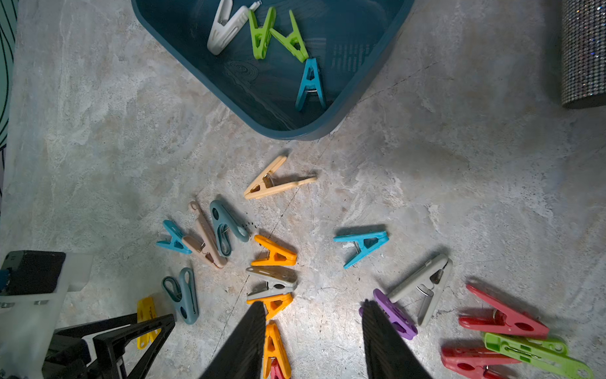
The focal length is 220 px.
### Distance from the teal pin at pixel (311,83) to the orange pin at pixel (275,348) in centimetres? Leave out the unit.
25.0

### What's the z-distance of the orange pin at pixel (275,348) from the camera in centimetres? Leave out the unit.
22.9

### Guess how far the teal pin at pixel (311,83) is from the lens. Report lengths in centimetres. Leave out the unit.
21.5

